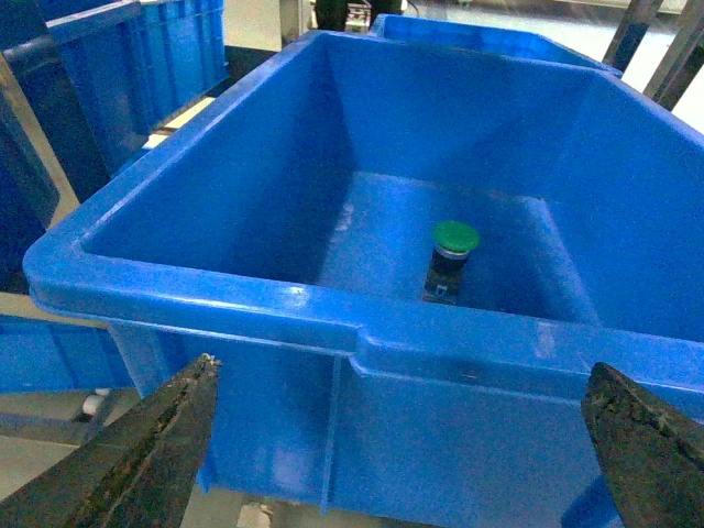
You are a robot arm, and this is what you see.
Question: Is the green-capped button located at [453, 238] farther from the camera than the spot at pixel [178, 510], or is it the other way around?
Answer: The green-capped button located at [453, 238]

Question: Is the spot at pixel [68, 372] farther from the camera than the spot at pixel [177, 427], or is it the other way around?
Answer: The spot at pixel [68, 372]

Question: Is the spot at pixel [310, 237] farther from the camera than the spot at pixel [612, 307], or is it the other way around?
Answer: The spot at pixel [310, 237]

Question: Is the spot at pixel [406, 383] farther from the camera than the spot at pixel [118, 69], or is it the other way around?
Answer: The spot at pixel [118, 69]

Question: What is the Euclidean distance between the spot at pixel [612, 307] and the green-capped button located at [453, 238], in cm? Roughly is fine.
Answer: 17 cm

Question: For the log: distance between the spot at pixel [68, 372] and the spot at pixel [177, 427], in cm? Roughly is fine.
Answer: 78 cm

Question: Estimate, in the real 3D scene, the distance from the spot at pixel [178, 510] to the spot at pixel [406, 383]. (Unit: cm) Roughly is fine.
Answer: 9 cm

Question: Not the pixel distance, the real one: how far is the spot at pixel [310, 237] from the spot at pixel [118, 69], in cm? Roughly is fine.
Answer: 31 cm

